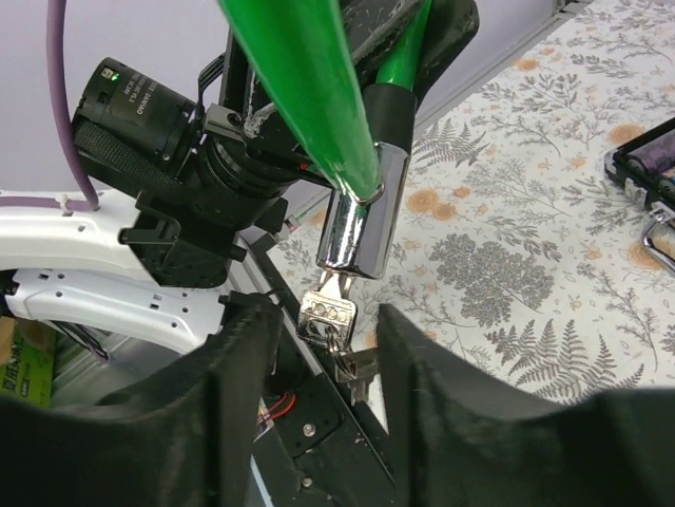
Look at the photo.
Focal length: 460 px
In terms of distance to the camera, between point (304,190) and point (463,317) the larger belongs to point (304,190).
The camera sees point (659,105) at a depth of 59.2cm.
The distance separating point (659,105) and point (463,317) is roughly 38.0cm.
